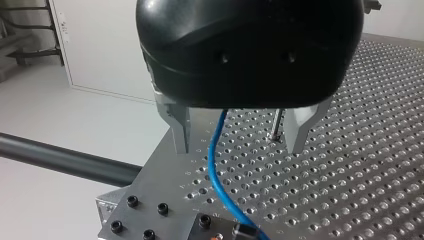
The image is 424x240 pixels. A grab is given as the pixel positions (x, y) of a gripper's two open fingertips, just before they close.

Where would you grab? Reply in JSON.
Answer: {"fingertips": [[203, 211], [236, 203]]}

